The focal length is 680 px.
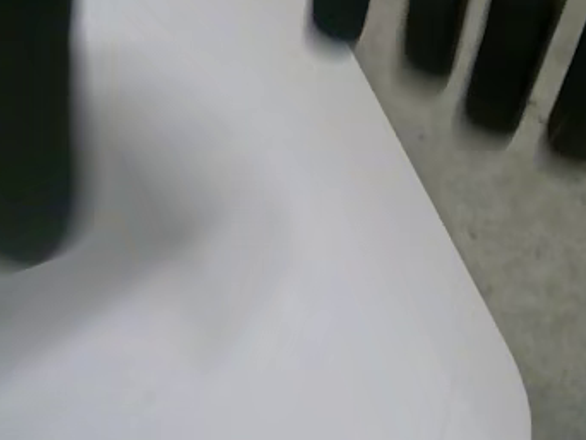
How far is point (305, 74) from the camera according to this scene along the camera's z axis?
1.601 feet

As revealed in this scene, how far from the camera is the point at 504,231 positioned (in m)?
0.57

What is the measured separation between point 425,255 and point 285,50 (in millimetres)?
192

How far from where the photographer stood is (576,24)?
498 mm

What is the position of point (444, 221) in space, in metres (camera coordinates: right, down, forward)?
(0.133, 0.002, 0.584)

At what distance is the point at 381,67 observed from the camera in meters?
0.56

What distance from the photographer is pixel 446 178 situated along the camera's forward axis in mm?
570

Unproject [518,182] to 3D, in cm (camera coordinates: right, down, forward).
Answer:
(18.8, -3.1, 55.1)

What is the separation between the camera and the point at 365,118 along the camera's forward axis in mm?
538

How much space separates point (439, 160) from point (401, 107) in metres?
0.06

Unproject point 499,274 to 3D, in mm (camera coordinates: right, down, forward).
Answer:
(182, 48, 583)

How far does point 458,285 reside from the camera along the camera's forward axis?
560mm

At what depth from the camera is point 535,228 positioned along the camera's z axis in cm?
55.9

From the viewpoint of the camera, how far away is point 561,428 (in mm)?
611
